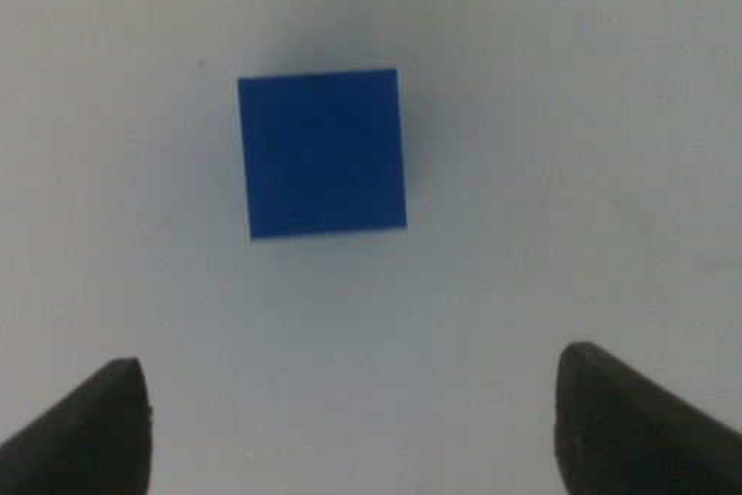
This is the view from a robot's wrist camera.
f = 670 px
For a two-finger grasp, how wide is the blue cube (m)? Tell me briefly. Roughly 0.049 m.
